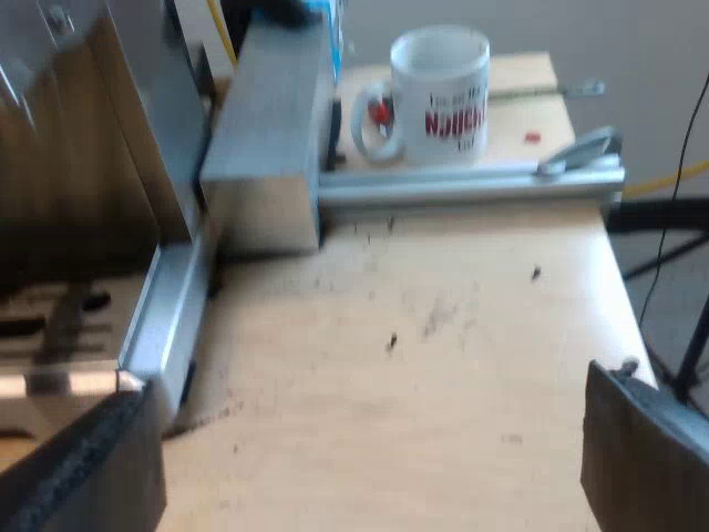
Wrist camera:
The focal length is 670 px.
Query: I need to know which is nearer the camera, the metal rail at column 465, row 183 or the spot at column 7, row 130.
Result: The spot at column 7, row 130
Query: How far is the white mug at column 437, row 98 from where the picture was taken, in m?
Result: About 0.538 meters
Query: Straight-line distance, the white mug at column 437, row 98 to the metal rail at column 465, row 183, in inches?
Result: About 2.9 inches
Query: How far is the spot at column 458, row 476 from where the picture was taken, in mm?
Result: About 380 millimeters
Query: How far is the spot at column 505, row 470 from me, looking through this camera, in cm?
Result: About 38.0 centimeters
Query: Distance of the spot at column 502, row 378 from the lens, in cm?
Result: About 42.6 centimeters
